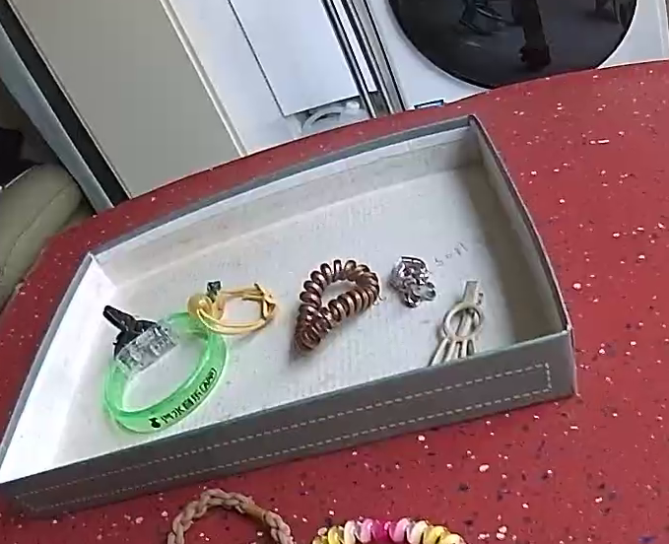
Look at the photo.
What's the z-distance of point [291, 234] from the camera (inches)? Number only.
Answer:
16
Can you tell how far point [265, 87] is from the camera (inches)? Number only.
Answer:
52
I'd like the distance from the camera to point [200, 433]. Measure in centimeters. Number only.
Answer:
24
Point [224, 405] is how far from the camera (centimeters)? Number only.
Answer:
29
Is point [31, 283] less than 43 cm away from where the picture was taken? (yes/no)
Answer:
No.
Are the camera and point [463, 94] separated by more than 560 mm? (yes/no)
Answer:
Yes.
